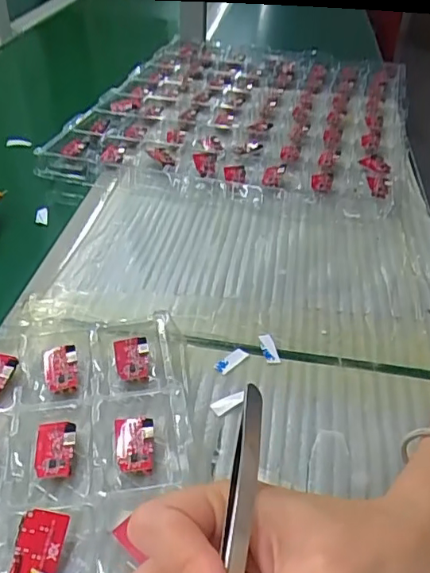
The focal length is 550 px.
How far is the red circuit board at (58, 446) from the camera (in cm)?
30.5
